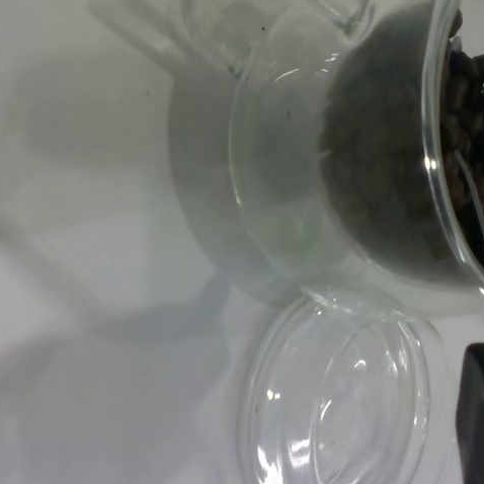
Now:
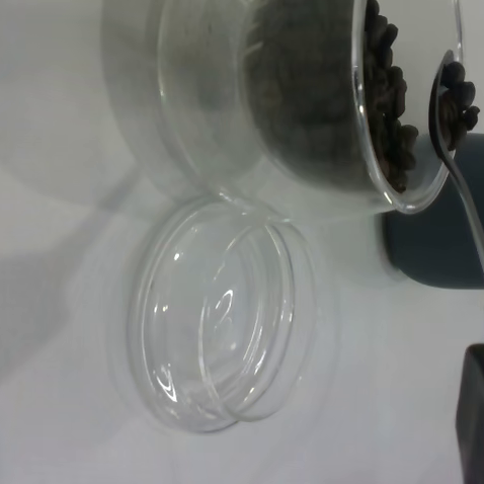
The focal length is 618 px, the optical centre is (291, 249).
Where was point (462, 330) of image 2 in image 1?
out of view
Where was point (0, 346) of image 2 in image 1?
out of view
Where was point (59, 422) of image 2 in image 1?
out of view
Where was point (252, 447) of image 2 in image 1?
out of view
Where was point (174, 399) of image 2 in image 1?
out of view
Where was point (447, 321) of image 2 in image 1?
out of view
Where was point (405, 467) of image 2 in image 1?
out of view
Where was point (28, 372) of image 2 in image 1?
out of view
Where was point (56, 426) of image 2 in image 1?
out of view
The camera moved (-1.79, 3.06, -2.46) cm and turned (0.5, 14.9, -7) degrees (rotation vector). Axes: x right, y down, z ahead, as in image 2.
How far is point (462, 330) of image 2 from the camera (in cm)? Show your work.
Same point in image 1: out of view, so can't triangulate
Depth: about 51.5 cm
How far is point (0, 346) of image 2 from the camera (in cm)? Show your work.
Same point in image 1: out of view, so can't triangulate
Depth: about 17.0 cm
